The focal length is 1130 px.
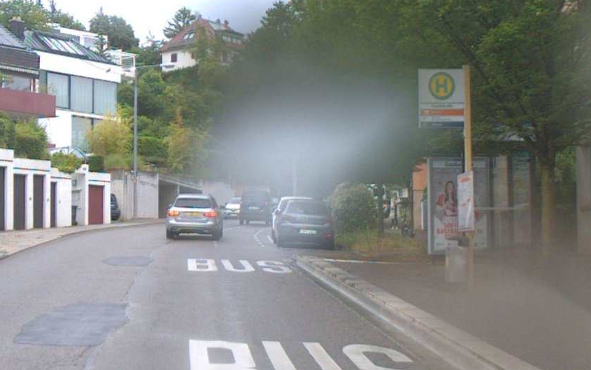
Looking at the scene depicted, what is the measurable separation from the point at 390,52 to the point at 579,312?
711cm

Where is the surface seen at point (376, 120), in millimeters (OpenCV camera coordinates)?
(1920, -1455, 27239)

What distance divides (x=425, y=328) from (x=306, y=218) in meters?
21.1

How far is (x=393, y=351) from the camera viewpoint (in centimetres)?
1188

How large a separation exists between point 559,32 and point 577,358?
23.7 ft

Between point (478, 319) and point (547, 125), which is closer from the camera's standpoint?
point (478, 319)

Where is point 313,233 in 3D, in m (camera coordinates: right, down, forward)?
(0.54, 1.39, 33.98)

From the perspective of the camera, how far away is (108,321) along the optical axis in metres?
13.3

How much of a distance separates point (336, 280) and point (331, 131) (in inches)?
568

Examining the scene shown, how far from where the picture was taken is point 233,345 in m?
11.6

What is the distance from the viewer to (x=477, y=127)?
65.6 ft

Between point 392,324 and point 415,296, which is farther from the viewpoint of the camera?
point 415,296

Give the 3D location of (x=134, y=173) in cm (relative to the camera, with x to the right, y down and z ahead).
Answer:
(-947, -64, 6610)

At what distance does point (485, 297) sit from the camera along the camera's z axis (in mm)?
16467

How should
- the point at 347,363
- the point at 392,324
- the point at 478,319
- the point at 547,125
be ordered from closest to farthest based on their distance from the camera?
the point at 347,363, the point at 478,319, the point at 392,324, the point at 547,125

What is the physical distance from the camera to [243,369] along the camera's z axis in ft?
32.9

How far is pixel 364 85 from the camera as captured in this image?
25.6 meters

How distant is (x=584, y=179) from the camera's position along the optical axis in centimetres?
2768

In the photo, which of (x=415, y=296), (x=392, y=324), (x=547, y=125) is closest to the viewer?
(x=392, y=324)

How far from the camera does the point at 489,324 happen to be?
12.8 m

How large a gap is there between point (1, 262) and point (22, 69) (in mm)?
43736

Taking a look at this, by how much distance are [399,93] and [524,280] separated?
15.2 ft
